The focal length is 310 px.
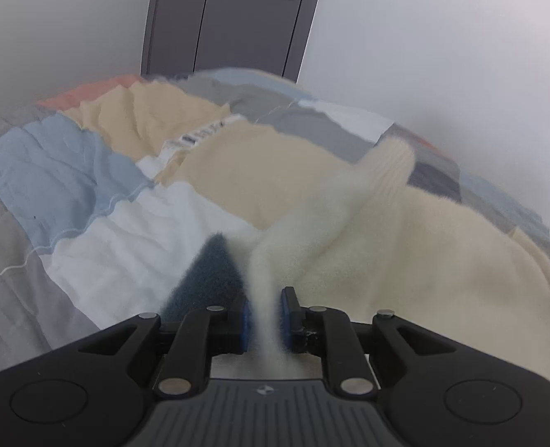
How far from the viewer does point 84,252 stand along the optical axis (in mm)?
197

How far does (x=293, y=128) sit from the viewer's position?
490 millimetres

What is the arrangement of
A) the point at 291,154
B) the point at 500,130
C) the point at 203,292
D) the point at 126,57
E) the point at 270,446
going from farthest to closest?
1. the point at 126,57
2. the point at 500,130
3. the point at 291,154
4. the point at 203,292
5. the point at 270,446

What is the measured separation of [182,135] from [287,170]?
143 millimetres

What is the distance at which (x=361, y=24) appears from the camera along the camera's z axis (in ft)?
3.032

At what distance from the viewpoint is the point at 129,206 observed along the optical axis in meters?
0.249

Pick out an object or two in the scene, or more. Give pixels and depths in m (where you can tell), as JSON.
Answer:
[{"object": "patchwork quilt", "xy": [61, 195], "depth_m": 0.237}, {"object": "grey door", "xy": [226, 17], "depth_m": 1.138}, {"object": "cream sweater", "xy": [412, 253]}]

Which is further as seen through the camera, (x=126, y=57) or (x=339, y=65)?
(x=126, y=57)

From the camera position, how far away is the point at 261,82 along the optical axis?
0.675 metres

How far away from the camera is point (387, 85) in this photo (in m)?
0.991

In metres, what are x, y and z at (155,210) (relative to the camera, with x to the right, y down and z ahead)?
(-0.102, -0.011, 0.253)

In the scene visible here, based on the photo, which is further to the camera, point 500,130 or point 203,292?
point 500,130

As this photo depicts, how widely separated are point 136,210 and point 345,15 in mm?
1088

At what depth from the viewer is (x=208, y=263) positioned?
0.589ft

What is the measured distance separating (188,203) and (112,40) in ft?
4.860

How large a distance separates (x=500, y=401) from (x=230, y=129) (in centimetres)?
42.5

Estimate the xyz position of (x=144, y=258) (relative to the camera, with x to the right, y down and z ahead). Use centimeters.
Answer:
(-9.4, 2.5, 21.0)

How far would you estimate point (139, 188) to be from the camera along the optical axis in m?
0.272
